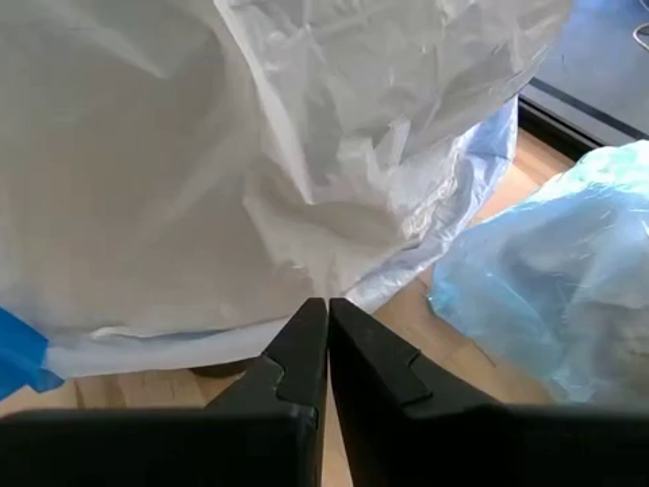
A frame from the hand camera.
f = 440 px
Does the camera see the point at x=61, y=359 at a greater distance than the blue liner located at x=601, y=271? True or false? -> False
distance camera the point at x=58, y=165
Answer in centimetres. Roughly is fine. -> 13 centimetres
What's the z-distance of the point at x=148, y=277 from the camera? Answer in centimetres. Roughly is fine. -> 16 centimetres
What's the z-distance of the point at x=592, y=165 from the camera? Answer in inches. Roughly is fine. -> 11 inches
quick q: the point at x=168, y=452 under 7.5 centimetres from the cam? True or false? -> True
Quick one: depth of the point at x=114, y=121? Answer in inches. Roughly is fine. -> 5 inches
